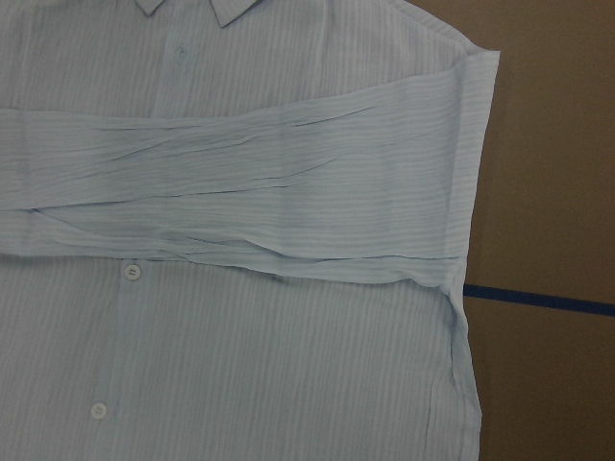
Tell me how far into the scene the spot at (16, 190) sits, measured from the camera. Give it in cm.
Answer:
36.1 cm
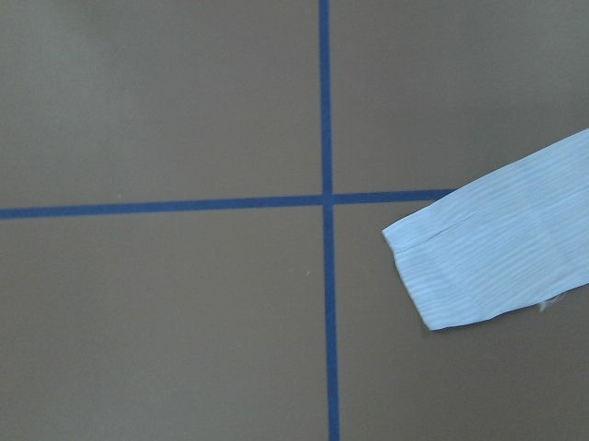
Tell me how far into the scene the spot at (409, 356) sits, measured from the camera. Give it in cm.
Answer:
38.1 cm
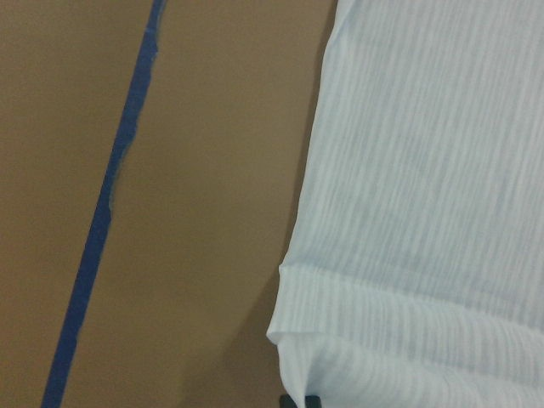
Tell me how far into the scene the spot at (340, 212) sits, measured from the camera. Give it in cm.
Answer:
20.9 cm
